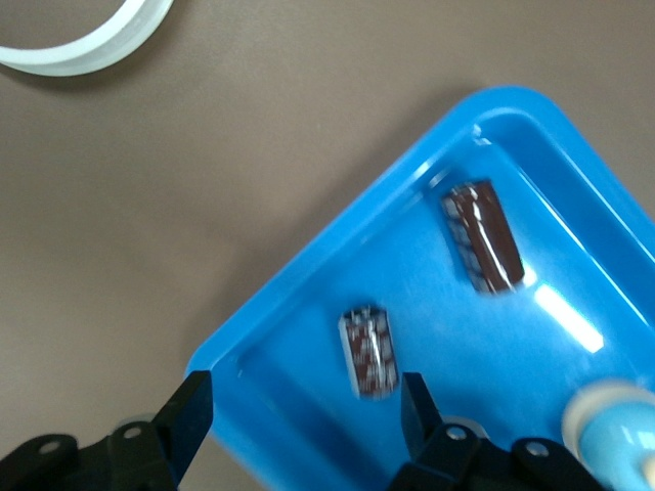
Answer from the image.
Centering the claw on the dark brown capacitor at <478, 225> means moving it 3.5 inches to the right and 2.8 inches up.
For the fingertips to be even with the dark brown capacitor at <478, 225>, the arm must advance 2.1 inches.
